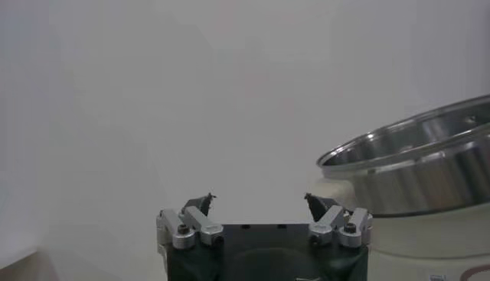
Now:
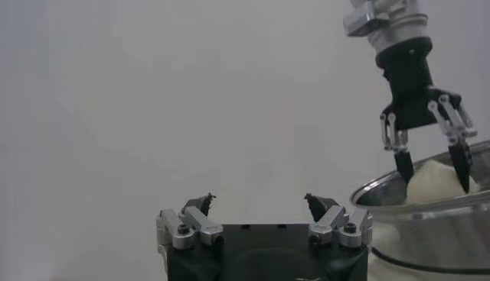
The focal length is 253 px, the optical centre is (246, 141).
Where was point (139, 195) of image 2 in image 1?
[115, 167]
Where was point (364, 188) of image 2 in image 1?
[331, 153]
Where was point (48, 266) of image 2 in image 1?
[24, 239]
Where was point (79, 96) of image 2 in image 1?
[43, 66]
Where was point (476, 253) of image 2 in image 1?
[415, 198]
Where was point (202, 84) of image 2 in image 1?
[175, 54]
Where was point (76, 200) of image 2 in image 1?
[49, 173]
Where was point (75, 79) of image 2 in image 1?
[37, 47]
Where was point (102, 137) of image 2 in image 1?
[72, 108]
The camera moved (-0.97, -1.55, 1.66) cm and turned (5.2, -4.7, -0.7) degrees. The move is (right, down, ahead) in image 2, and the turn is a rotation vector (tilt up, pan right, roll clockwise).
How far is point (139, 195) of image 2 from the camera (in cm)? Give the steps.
Match in image 1: (115, 167)
Lens distortion: small
Without the rotation = (115, 167) rotated by (-5.2, 4.7, 0.7) degrees = (138, 188)
Disparity in y = 188 − 195 = -7 px, too small to triangulate
Depth ≈ 59.7 cm
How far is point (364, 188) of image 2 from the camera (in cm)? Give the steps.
Match in image 1: (331, 153)
Lens distortion: small
Without the rotation = (331, 153) rotated by (-5.2, 4.7, 0.7) degrees = (355, 178)
Disparity in y = 178 − 188 = -10 px
Pixels from centre = 178 − 141 = 37 px
Depth = (focal length × move down − pixels from centre × move ahead) ÷ disparity = (253 × (-1.55) − 37 × 1.66) ÷ (-10) = (-392.15 − 61.42) ÷ (-10) = -453.57 ÷ (-10) = 45.4 cm
